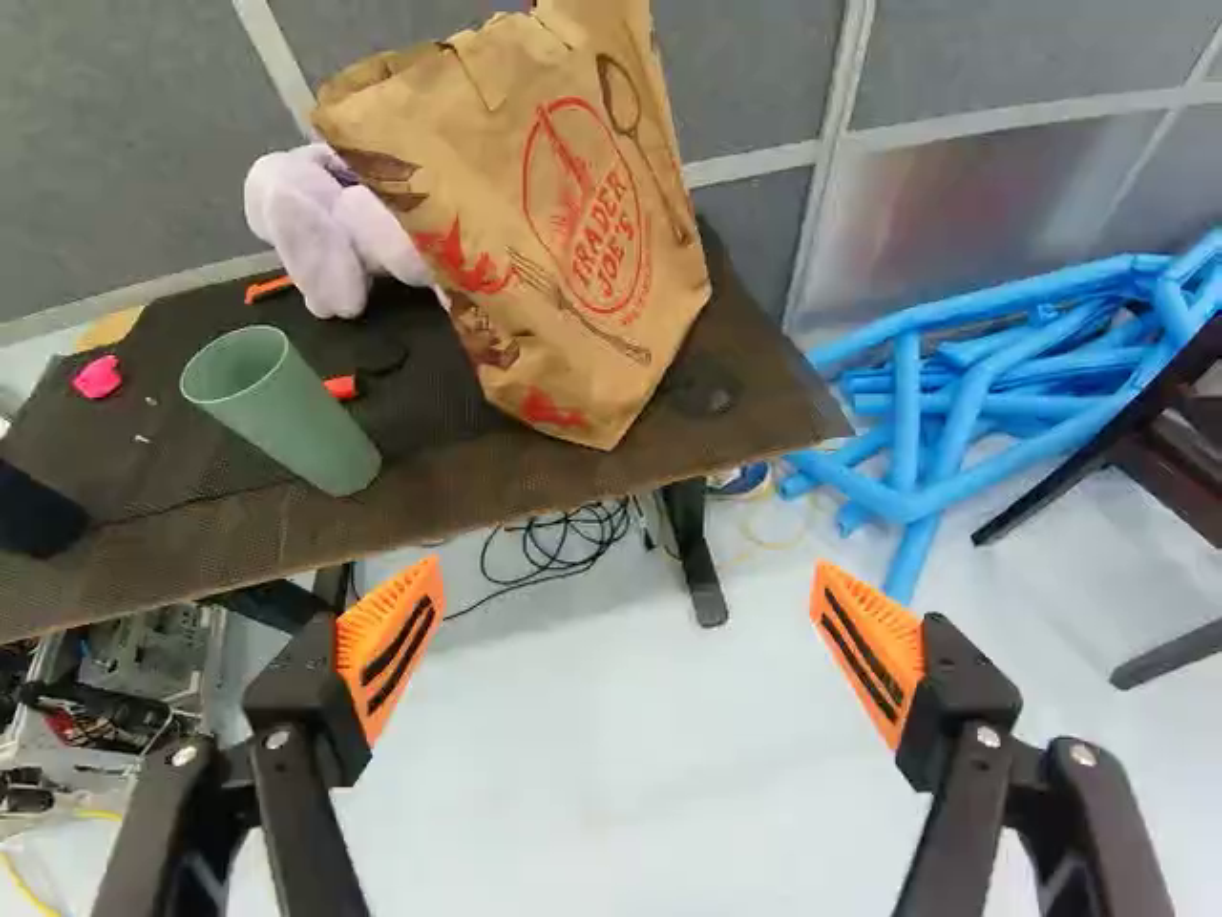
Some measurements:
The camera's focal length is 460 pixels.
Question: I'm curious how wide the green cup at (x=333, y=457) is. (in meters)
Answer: about 0.082 meters

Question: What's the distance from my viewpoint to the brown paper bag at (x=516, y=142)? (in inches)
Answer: about 13.9 inches

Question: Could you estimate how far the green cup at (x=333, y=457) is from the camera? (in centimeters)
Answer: about 45.2 centimeters

